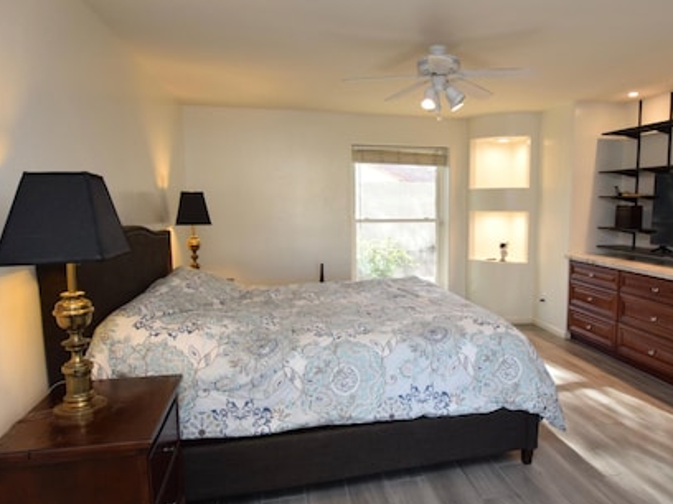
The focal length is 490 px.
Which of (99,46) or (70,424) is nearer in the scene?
(70,424)

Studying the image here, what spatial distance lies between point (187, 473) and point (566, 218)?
4132mm

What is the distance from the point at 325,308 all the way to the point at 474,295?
3106 mm

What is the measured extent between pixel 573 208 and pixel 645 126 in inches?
39.6

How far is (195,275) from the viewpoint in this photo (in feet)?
11.6

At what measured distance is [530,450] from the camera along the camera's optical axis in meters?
2.54

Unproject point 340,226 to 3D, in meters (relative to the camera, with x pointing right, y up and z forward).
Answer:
(0.08, 0.29, 5.56)

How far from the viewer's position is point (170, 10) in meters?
2.77

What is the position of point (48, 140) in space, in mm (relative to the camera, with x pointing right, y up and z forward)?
(-1217, 480, 2333)

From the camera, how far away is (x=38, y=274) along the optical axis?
86.6 inches

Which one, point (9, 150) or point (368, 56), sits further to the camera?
point (368, 56)

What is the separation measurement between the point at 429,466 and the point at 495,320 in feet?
2.92

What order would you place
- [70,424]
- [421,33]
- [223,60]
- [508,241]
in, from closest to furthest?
1. [70,424]
2. [421,33]
3. [223,60]
4. [508,241]

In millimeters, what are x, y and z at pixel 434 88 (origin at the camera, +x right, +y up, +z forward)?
(642, 1049, 3059)

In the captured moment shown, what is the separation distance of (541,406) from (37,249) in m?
2.27

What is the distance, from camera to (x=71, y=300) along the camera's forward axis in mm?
1785

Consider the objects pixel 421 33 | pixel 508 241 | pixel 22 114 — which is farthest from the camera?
pixel 508 241

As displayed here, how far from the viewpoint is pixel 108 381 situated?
2152 millimetres

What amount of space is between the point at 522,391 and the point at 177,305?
1.92 metres

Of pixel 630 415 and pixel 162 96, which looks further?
pixel 162 96

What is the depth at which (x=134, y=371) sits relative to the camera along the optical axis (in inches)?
91.2

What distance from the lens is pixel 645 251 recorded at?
4.33 metres

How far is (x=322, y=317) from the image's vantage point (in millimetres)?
2914
